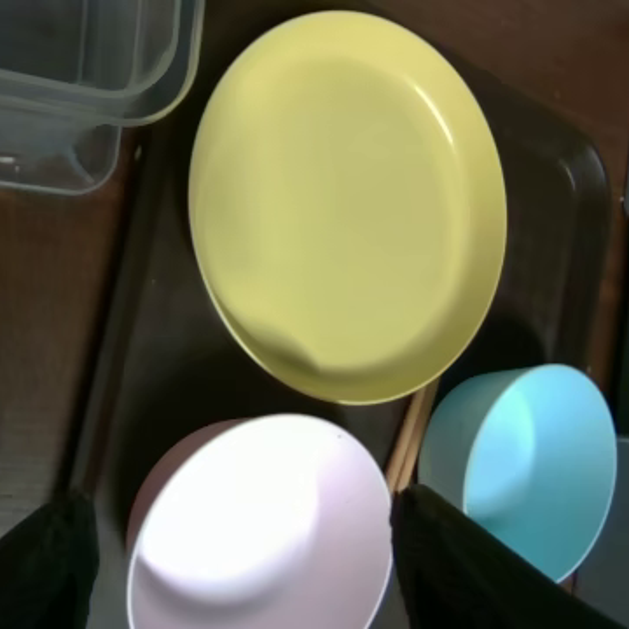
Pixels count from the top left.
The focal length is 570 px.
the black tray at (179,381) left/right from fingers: 27 millimeters left
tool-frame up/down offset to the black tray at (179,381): 66 millimeters down
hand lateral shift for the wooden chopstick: 95 millimeters right
